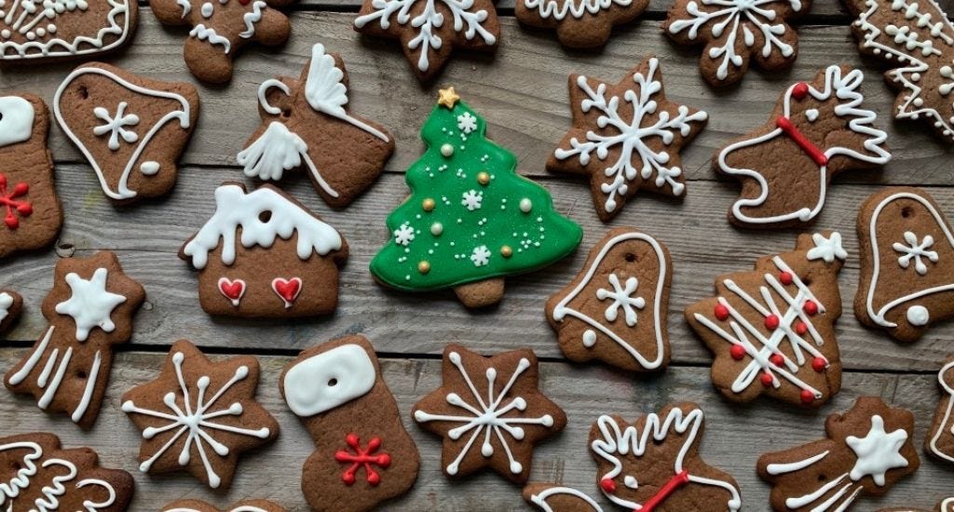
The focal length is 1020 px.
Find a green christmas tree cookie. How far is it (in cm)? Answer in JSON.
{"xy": [469, 215], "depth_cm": 47.9}
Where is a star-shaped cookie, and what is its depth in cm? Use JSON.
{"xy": [488, 412], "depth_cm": 47.0}
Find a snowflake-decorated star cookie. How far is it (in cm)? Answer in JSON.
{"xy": [627, 137], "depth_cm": 48.2}
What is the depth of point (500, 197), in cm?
47.9
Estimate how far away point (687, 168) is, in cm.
49.3
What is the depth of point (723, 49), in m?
0.486
